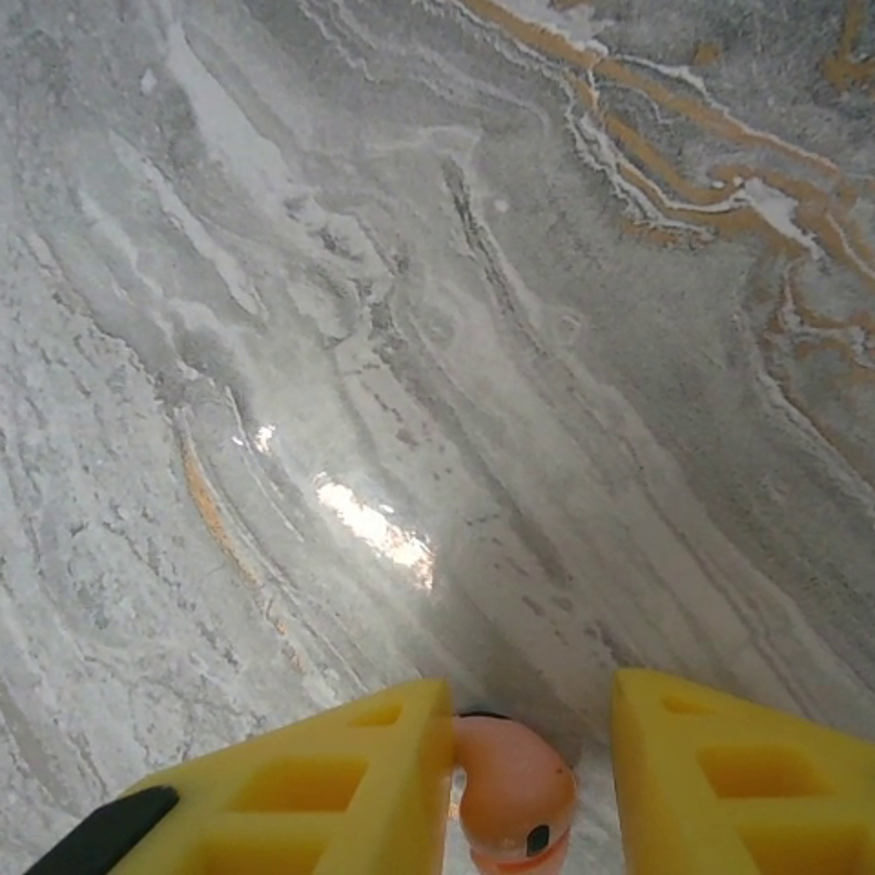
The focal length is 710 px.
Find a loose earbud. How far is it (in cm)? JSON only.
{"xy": [511, 802], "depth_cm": 8.6}
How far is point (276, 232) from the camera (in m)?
0.10
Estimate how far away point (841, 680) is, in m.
0.09
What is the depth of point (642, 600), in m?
0.09
